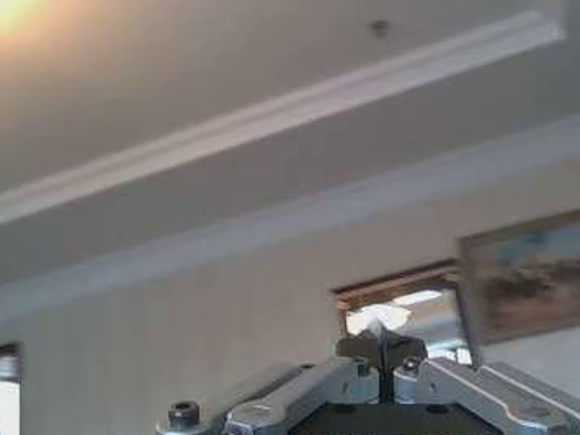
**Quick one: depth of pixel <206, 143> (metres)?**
3.229 m

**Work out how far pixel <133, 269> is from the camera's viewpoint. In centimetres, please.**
444.8 cm

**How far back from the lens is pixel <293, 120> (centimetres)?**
307.4 cm

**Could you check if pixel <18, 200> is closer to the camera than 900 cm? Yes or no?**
Yes

